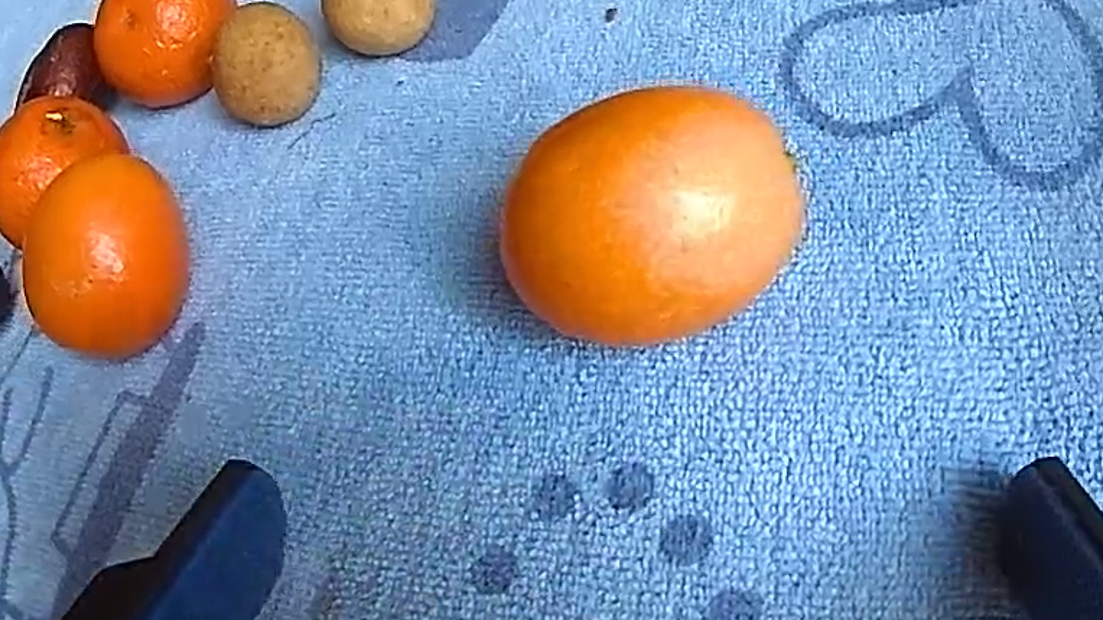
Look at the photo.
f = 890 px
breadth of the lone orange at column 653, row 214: 44 millimetres
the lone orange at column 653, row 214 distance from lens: 117 millimetres
